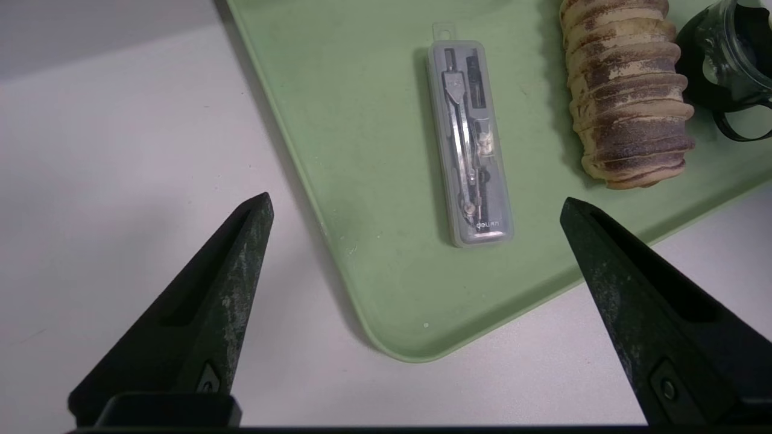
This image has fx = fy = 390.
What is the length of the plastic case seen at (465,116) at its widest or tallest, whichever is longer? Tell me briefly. Best guess, 4.8 inches.
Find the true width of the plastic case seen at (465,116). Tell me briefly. Maybe 1.4 inches.
